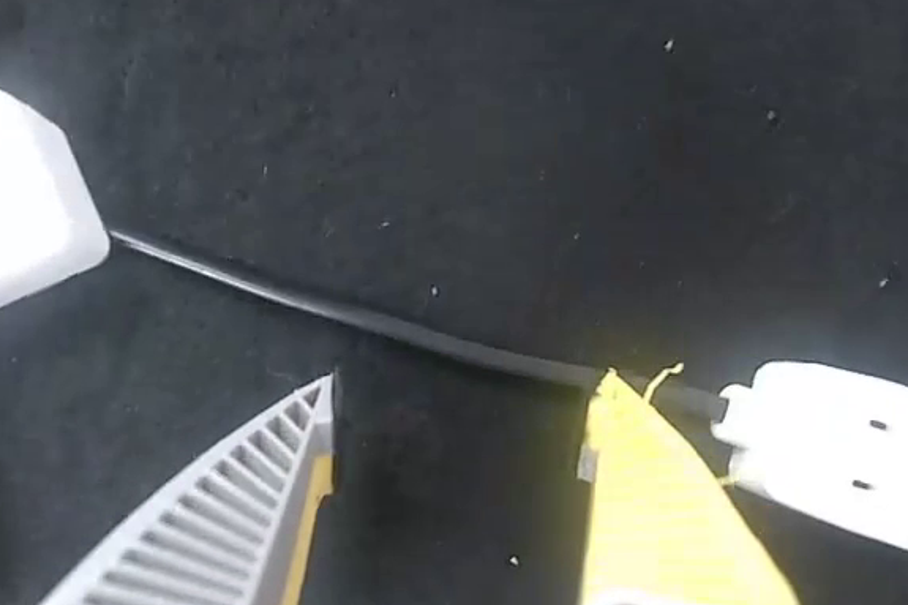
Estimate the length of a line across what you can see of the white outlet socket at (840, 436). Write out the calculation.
True span ≈ 3.0 cm
Edges: (815, 517), (860, 374)
Span in the image = √((860 - 815)² + (517 - 374)²) = 150 px
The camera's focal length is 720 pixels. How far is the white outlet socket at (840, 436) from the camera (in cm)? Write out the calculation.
Depth = focal length × true span / span in the image = 720 × 3.0 / 150 = 14.4 cm
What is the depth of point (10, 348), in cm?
13.9
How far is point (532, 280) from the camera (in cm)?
15.6
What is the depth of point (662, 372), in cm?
15.7
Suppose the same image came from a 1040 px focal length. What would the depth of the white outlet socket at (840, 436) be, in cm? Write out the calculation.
Depth = focal length × true span / span in the image = 1040 × 3.0 / 150 = 20.8 cm
